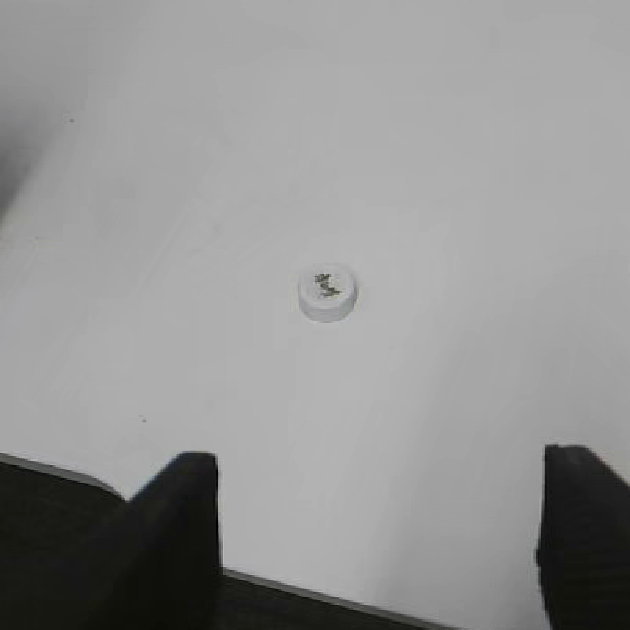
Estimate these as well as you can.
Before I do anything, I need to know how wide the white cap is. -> 3.0 cm
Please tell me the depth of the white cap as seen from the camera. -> 39.8 cm
